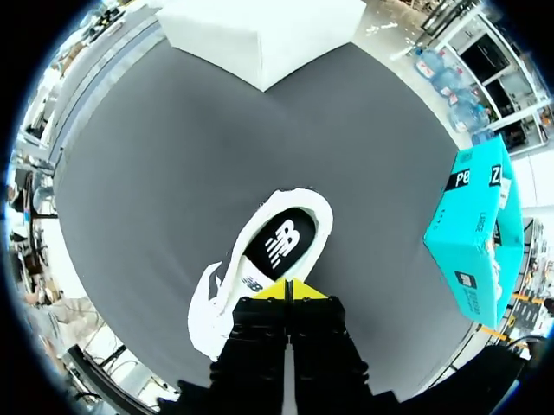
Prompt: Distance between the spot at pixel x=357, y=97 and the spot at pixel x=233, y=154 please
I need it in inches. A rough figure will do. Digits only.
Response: 10

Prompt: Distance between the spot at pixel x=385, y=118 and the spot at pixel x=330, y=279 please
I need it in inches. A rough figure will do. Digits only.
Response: 12

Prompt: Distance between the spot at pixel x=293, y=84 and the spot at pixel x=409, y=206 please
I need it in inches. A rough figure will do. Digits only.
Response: 12

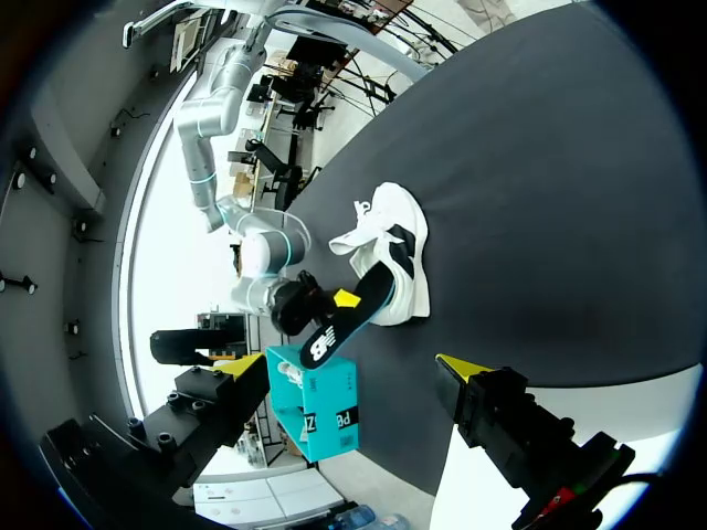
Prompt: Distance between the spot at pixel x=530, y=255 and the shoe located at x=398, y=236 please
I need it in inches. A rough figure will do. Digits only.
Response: 9

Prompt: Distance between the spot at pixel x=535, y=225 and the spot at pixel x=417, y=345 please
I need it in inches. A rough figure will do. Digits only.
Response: 12

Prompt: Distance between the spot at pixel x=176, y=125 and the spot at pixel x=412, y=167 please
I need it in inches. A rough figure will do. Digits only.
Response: 25

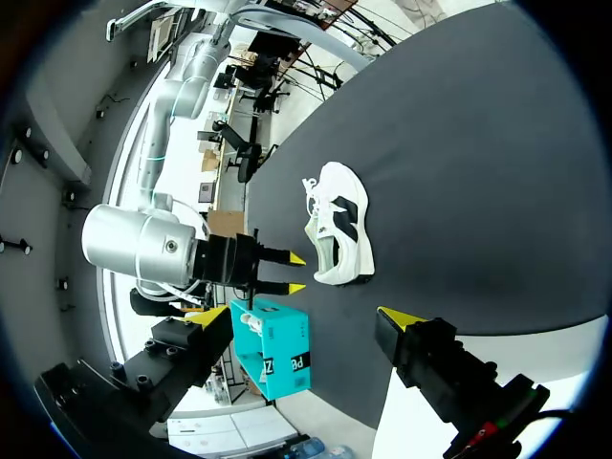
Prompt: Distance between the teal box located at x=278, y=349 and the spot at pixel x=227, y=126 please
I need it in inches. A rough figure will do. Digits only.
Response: 106

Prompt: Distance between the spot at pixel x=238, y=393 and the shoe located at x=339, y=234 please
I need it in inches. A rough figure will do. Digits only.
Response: 153

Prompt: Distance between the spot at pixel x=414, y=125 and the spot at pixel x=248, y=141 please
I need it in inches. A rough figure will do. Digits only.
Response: 161

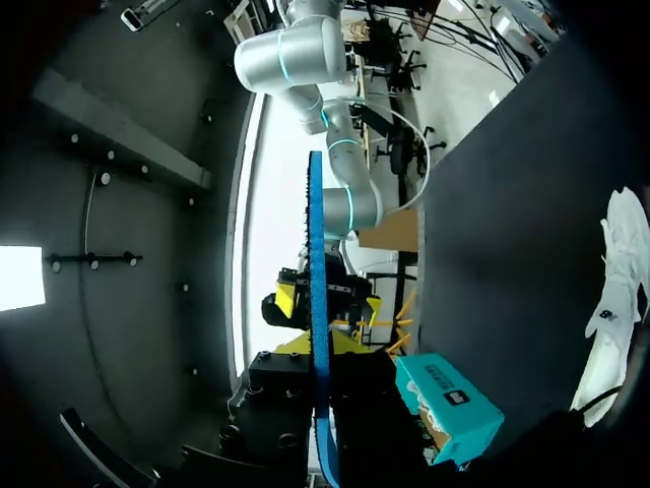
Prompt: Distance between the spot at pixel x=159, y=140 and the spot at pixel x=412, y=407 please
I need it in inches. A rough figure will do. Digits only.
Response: 112

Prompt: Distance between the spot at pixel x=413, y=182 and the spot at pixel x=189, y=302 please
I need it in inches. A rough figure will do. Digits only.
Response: 152

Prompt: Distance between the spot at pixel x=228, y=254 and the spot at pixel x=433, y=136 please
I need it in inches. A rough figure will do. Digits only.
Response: 125

